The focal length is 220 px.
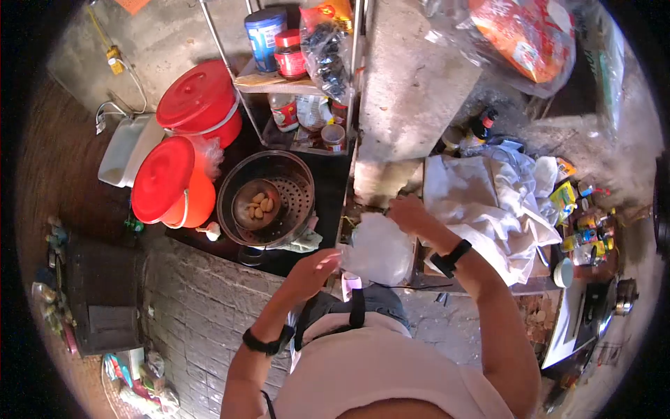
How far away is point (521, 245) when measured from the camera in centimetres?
54.0

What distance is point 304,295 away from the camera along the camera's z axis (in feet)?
1.191

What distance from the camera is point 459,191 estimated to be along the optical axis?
0.651 meters

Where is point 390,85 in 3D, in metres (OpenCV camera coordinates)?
(0.114, -0.286, 0.442)

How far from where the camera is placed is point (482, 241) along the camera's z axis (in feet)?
1.763

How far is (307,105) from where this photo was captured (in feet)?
1.989

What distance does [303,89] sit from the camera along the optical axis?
16.31 inches

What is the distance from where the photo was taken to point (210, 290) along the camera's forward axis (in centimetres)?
117.7

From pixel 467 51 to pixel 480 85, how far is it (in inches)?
15.95

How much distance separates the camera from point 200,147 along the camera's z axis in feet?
1.618

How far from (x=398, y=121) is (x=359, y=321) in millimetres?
514

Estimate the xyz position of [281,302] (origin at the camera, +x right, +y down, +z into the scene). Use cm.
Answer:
(-10.4, 16.4, 33.2)

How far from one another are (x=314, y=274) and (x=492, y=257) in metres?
0.535

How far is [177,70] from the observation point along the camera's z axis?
1.688 ft

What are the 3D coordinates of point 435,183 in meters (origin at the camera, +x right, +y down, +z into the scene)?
(0.311, -0.077, 0.670)

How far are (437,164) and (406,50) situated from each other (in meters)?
0.435
